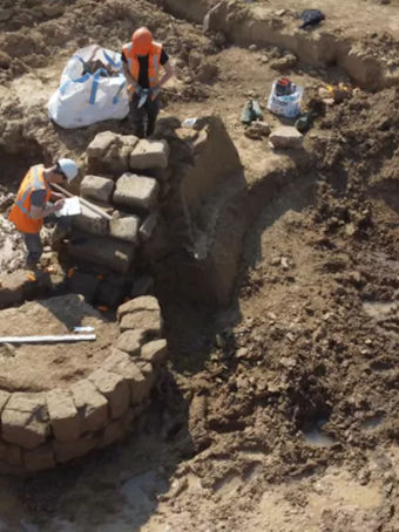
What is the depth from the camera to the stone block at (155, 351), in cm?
616.0
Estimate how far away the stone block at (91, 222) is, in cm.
691.4
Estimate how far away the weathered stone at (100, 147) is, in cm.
736.7
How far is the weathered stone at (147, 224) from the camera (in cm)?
699.6
